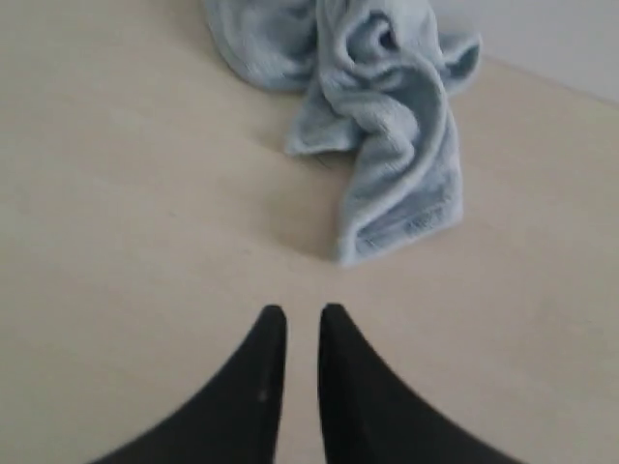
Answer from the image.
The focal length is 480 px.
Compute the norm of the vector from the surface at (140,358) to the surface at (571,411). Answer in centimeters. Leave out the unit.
32.3
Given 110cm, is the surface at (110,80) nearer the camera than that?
yes
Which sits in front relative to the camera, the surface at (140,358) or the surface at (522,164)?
surface at (140,358)
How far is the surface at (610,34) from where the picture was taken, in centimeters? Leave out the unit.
48.6
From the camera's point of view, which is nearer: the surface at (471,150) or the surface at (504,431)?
surface at (504,431)
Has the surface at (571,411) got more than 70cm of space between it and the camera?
no
